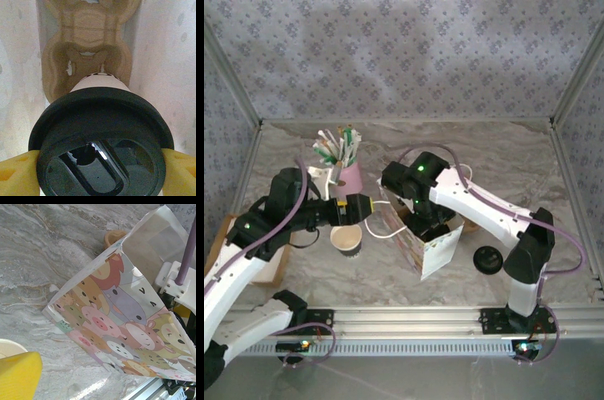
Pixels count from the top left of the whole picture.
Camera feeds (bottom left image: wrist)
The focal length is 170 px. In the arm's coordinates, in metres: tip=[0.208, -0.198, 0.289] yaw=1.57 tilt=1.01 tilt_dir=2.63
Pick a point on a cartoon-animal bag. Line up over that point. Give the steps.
Cartoon-animal bag: pixel (123, 324)
Going straight down, the gripper lands at: (31, 363)
Error right in the picture ≈ 0.063 m
Error up in the picture ≈ 0.045 m
Picture right, in the arm's axes = (cos(yaw), sin(yaw)) = (cos(1.57), sin(1.57)) = (0.001, 1.000)
Picture up, in the arm's axes = (-sin(yaw), cos(yaw)) = (-1.000, 0.001)
Move = error right × picture right + error up × picture up = 0.063 × (0.001, 1.000) + 0.045 × (-1.000, 0.001) = (-0.045, 0.063) m
Target = tip + move = (0.208, -0.198) + (-0.045, 0.063) = (0.163, -0.135) m
Distance to move = √((-0.045)² + 0.063²) = 0.077 m
Lined up before the move (within 0.02 m)? 0.077 ≥ 0.02, so no
